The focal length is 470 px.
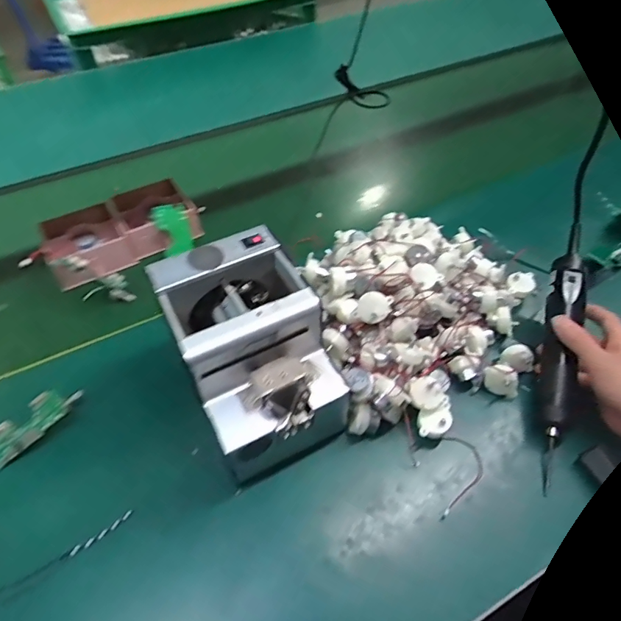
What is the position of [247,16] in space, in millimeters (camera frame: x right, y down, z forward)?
(-164, -767, 1221)

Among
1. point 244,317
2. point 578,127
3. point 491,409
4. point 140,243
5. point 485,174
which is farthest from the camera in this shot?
point 485,174

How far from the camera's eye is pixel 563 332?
1.544ft

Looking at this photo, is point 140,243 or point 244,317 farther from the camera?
point 140,243

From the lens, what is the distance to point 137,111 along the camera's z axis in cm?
125.3

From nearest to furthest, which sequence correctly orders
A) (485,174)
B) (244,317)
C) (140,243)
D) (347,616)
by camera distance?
(244,317), (347,616), (140,243), (485,174)

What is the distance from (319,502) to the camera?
1.515 feet

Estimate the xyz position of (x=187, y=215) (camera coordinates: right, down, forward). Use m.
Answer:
(-0.172, -0.134, 0.658)

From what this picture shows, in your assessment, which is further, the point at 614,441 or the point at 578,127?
the point at 578,127

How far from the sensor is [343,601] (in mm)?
444

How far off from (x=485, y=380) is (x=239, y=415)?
0.27 meters

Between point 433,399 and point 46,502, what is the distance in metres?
0.38

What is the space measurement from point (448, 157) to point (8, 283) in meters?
0.86

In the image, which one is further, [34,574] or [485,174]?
[485,174]

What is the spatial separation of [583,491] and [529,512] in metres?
0.06

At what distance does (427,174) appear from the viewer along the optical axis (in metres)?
1.11

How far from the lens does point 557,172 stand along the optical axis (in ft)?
3.29

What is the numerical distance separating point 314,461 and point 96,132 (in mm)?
1123

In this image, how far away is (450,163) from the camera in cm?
105.1

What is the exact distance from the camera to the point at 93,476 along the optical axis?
454 mm

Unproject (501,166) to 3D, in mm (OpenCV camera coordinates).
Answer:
(422, -318, 1033)

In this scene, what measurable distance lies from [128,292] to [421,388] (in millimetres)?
389

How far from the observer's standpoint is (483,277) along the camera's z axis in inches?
22.15
